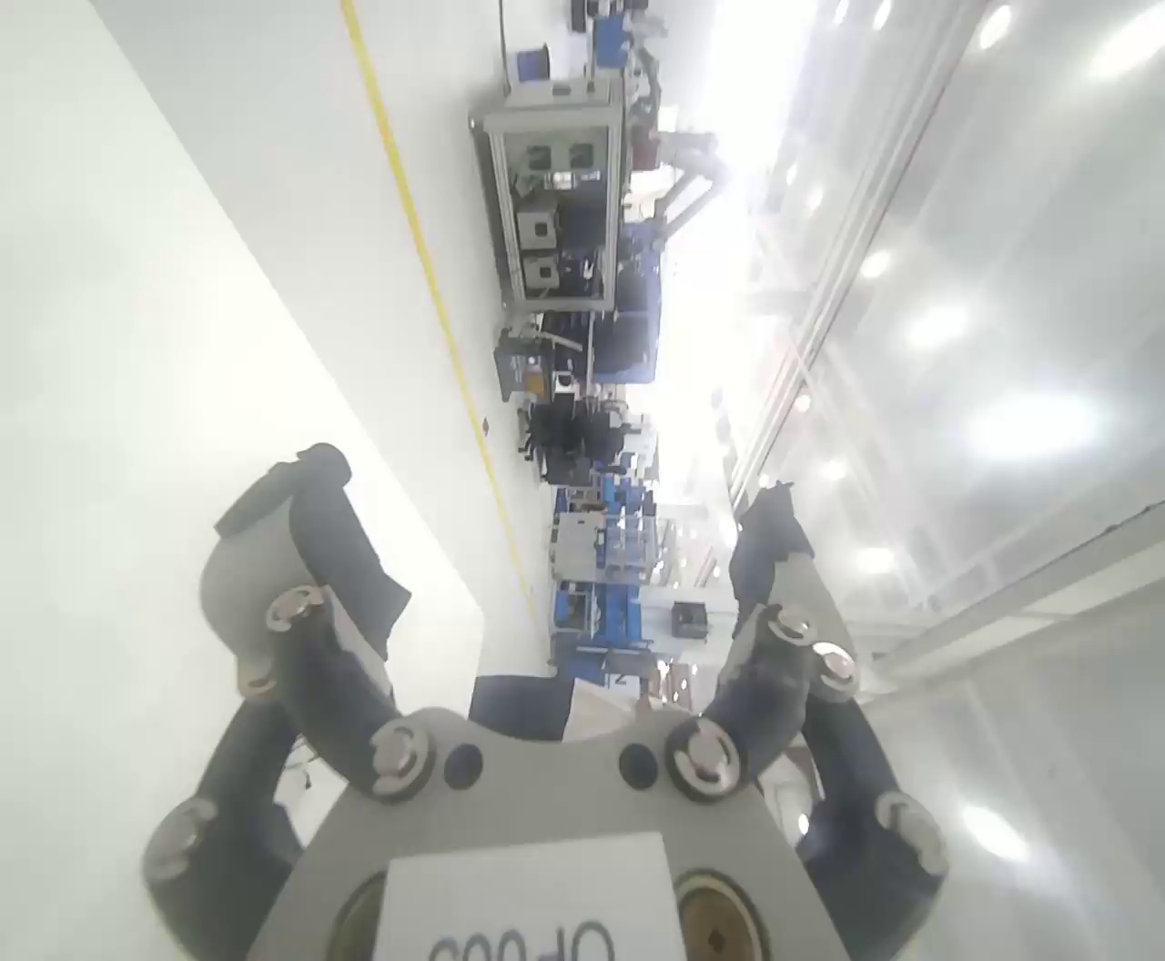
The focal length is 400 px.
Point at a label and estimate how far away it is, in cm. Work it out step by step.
Position in the image: (537, 902)
Endpoints: (382, 896), (674, 896)
Apparent span = 674 − 382 = 292 px
True span ≈ 3.4 cm
Distance = focal length × true span ÷ apparent span = 400 × 3.4 ÷ 292 = 4.7 cm
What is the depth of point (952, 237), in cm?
375.9
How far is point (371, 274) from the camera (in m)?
1.599
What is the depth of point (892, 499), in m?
4.493
